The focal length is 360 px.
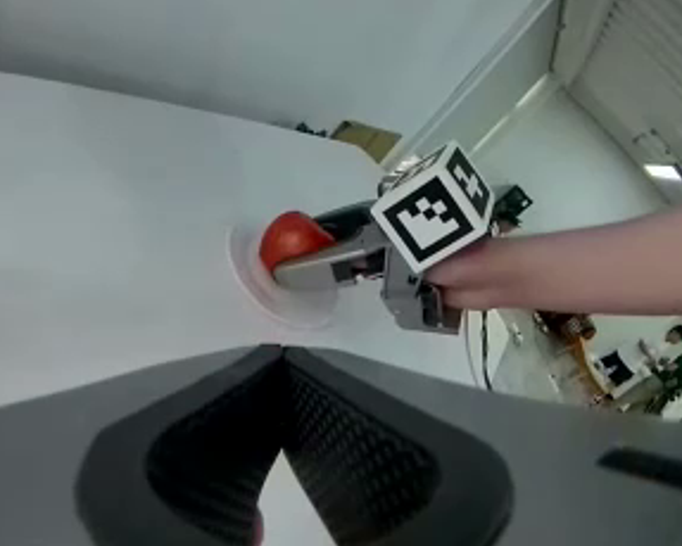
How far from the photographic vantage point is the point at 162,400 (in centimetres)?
7.8

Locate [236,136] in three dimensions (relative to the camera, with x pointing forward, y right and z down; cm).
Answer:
(52.3, -16.5, -21.5)

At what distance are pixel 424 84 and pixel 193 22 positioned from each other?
1.109m

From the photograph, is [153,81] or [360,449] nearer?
[360,449]

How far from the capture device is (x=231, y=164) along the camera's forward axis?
467 mm

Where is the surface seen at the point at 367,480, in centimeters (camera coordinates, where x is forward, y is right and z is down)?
(8.6, 0.7, 5.0)

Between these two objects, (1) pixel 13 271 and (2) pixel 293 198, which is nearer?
(1) pixel 13 271

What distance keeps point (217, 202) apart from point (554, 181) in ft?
17.815

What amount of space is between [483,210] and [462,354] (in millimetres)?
382

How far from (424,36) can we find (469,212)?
1.031 meters

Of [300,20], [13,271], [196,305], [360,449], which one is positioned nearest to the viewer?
[360,449]

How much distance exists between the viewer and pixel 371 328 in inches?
18.51

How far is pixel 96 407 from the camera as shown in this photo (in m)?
0.069

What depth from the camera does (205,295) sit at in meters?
0.321

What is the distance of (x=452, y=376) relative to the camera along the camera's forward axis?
0.536m

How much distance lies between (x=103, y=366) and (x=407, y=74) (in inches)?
50.06

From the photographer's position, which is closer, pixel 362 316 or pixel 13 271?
pixel 13 271

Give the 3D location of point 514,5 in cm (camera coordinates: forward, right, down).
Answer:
(125.7, 82.7, -111.8)

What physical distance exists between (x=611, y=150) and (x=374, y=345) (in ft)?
18.472

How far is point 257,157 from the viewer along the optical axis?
52.7 centimetres

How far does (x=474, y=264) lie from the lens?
0.958 ft

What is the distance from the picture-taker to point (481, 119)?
3.623 m

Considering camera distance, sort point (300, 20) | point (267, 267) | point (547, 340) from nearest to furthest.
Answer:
point (267, 267)
point (300, 20)
point (547, 340)
